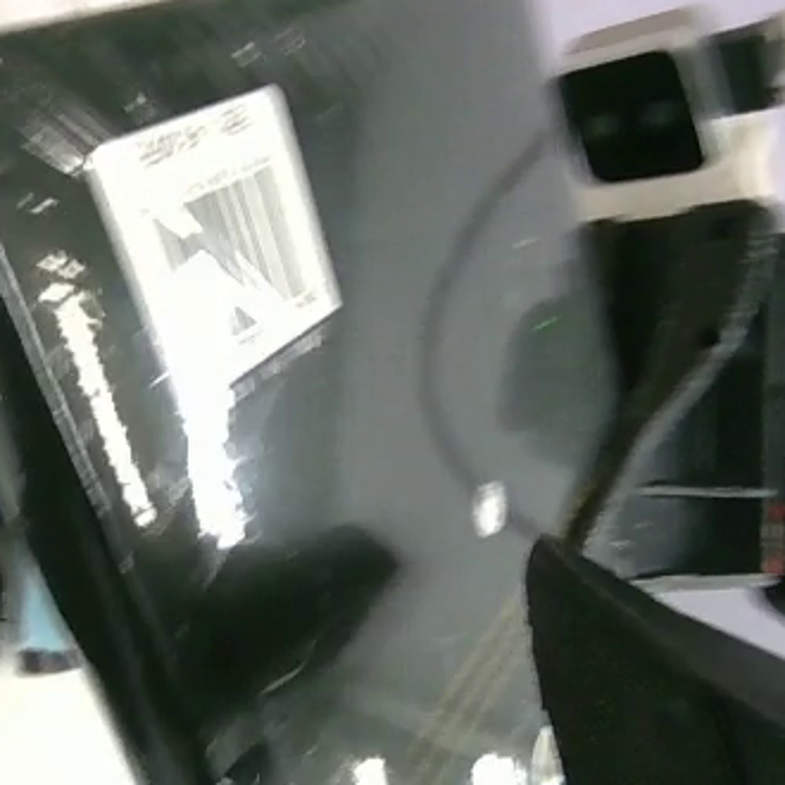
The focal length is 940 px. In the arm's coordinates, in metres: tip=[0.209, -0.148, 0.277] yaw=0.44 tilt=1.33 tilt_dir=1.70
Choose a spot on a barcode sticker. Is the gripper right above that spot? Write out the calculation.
Barcode sticker: pixel (203, 193)
Spot straight below the gripper: (257, 550)
Offset right in the picture ~ -0.032 m
Offset up in the picture ~ 0.044 m
Picture right, in the arm's axes = (cos(yaw), sin(yaw)) = (cos(0.44), sin(0.44)) = (0.905, 0.426)
Picture up, in the arm's axes = (-sin(yaw), cos(yaw)) = (-0.426, 0.905)
Move = offset right * picture right + offset up * picture up = -0.032 * (0.905, 0.426) + 0.044 * (-0.426, 0.905) = (-0.048, 0.026) m
Goal = tip + move = (0.209, -0.148) + (-0.048, 0.026) = (0.161, -0.122) m
Distance to move = sqrt((-0.048)**2 + 0.026**2) = 0.055 m
Lined up (within 0.02 m)? 0.055 >= 0.02, so no
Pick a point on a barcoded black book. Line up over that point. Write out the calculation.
Barcoded black book: pixel (250, 269)
Spot straight below the gripper: (257, 550)
Offset right in the picture ~ -0.020 m
Offset up in the picture ~ 0.037 m
Picture right, in the arm's axes = (cos(yaw), sin(yaw)) = (cos(0.44), sin(0.44)) = (0.905, 0.426)
Picture up, in the arm's axes = (-sin(yaw), cos(yaw)) = (-0.426, 0.905)
Move = offset right * picture right + offset up * picture up = -0.020 * (0.905, 0.426) + 0.037 * (-0.426, 0.905) = (-0.034, 0.025) m
Goal = tip + move = (0.209, -0.148) + (-0.034, 0.025) = (0.175, -0.123) m
Distance to move = sqrt((-0.034)**2 + 0.025**2) = 0.042 m
Lined up before moving (within 0.02 m)? 0.042 >= 0.02, so no
